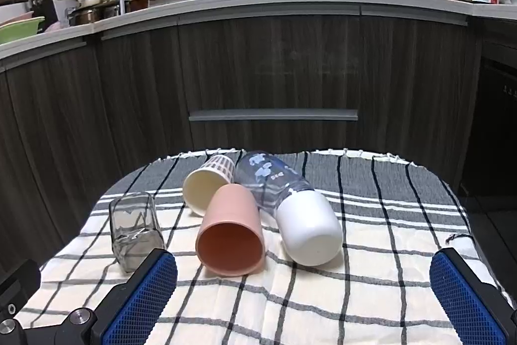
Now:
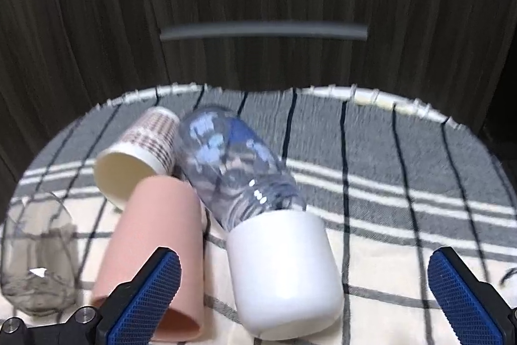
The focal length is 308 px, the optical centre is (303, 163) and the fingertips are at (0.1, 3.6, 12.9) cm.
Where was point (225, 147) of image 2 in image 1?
[272, 168]
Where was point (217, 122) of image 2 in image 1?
[266, 157]
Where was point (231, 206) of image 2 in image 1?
[271, 207]
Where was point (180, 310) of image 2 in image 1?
[247, 251]
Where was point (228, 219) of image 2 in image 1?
[271, 212]
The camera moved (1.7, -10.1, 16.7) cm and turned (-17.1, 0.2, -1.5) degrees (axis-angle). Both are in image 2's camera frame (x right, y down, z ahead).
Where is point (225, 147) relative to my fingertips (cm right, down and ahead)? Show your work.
Match in image 1: (272, 168)
Lens distortion: small
Without the rotation = (272, 168) rotated by (17.1, -0.2, 1.5) degrees = (271, 73)
Shift in y = 73 - 147 = -74 px
Pixels from centre = 73 - 163 = -90 px
Depth = (focal length * move down - pixels from centre * move ahead) / shift = (308 * (-10.1) - (-90) * 16.7) / (-74) = (-3110.8 - (-1503)) / (-74) = -1607.8 / (-74) = 21.7 cm
Right of the camera ~ -5.7 cm
Down from the camera ~ -1.1 cm
From the fingertips = (right, down, depth) - fingertips = (-5.7, -1.1, 21.7) - (0.1, 3.6, 12.9) = (-5.8, -4.7, 8.8) cm
Would closing now pinch that exact spot? no
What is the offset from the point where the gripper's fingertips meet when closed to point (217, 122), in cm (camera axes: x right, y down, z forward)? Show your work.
Match in image 1: (266, 157)
Lens distortion: small
Without the rotation = (266, 157) rotated by (17.1, -0.2, 1.5) degrees = (264, 61)
Shift in y = 61 - 122 = -61 px
Pixels from centre = 61 - 163 = -102 px
Depth = (focal length * move down - pixels from centre * move ahead) / shift = (308 * (-10.1) - (-102) * 16.7) / (-61) = (-3110.8 - (-1703.4)) / (-61) = -1407.4 / (-61) = 23.1 cm
Right of the camera ~ -6.7 cm
Down from the camera ~ -3.2 cm
From the fingertips = (right, down, depth) - fingertips = (-6.7, -3.2, 23.1) - (0.1, 3.6, 12.9) = (-6.8, -6.8, 10.2) cm
Would closing now pinch that exact spot? no
